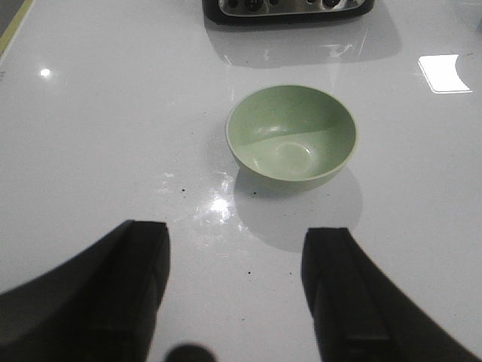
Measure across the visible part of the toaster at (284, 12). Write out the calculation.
Actual span ≈ 24.8 cm
Edge pixels: (204, 12), (366, 12)
Span in pixels = 366 - 204 = 162 px
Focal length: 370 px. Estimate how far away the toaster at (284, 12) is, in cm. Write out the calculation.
Distance from the camera = focal length · actual span / span in pixels = 370 · 24.8 / 162 = 56.6 cm
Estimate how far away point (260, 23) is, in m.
0.573
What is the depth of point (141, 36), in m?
0.587
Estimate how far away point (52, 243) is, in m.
0.372
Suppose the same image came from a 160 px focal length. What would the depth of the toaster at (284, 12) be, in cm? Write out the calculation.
Distance from the camera = focal length · actual span / span in pixels = 160 · 24.8 / 162 = 24.5 cm
